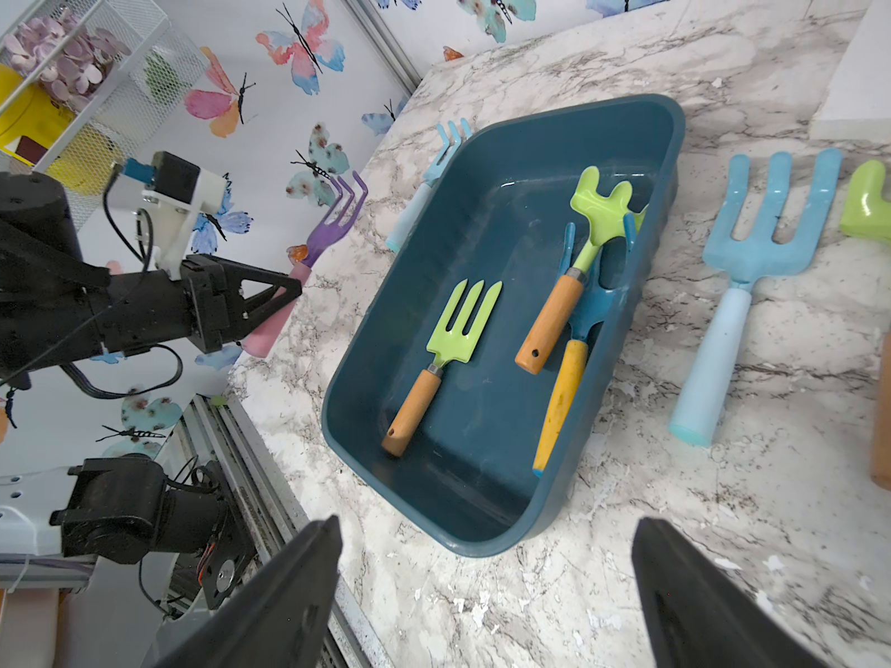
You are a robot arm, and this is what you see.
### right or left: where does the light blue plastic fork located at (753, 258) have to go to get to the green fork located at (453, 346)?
left

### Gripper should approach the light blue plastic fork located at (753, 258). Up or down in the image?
up

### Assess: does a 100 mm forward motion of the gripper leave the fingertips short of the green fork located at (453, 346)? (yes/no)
yes

